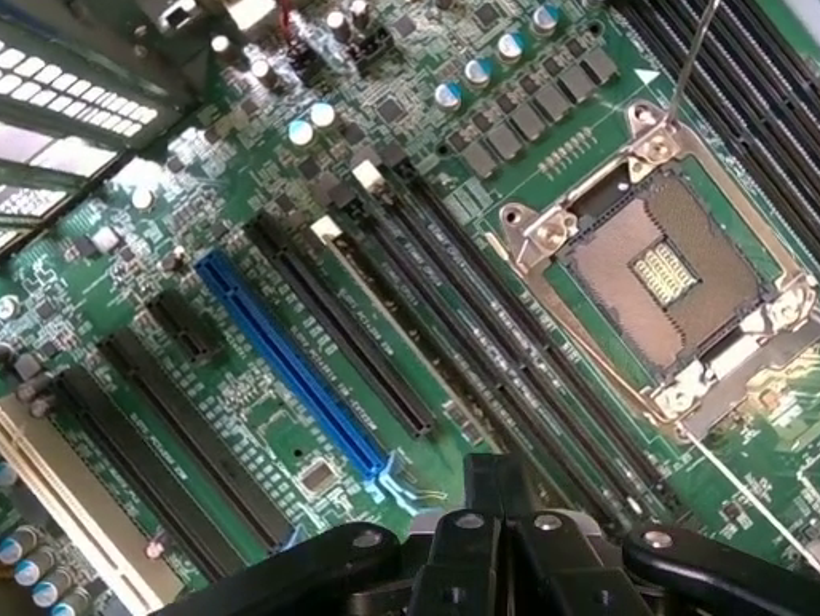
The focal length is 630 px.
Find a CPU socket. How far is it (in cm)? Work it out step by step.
Location: (672, 272)
Opposite edges: (577, 342), (750, 199)
Span in pixels = √((750 - 577)² + (342 - 199)²) = 224 px
Real span ≈ 7.8 cm
Distance = focal length · real span / span in pixels = 630 · 7.8 / 224 = 21.9 cm
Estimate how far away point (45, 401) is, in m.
0.200
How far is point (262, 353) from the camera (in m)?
0.203
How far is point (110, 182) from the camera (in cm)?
21.2
